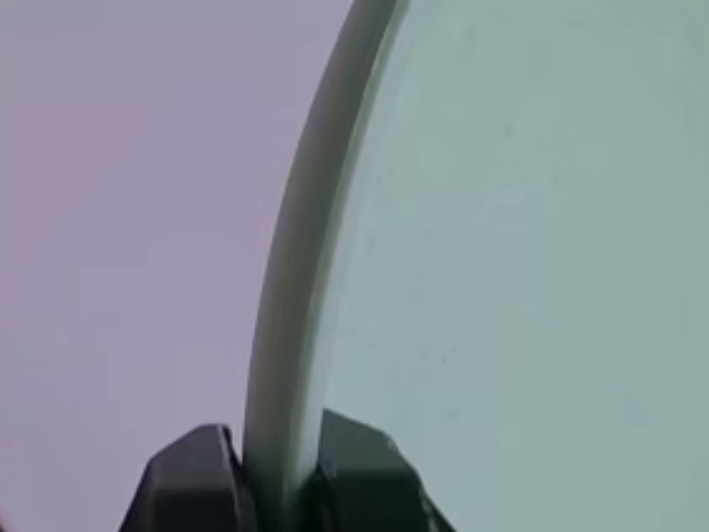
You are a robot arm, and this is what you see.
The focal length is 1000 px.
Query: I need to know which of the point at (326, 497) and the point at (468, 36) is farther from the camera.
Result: the point at (468, 36)
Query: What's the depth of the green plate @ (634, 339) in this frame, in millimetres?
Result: 149 mm
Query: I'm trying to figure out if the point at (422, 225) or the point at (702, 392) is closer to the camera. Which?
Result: the point at (422, 225)
